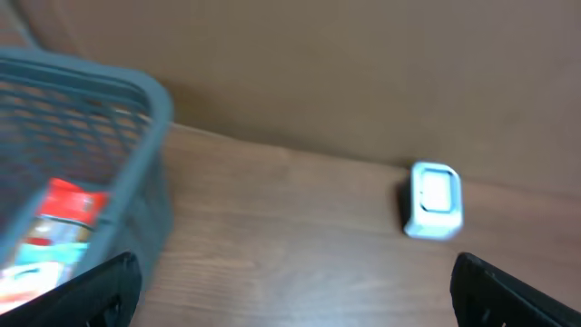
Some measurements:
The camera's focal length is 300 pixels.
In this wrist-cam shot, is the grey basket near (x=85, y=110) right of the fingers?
no
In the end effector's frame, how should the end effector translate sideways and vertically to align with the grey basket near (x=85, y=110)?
left by 25.2 cm, down by 2.6 cm
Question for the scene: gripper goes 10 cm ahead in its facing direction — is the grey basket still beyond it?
yes
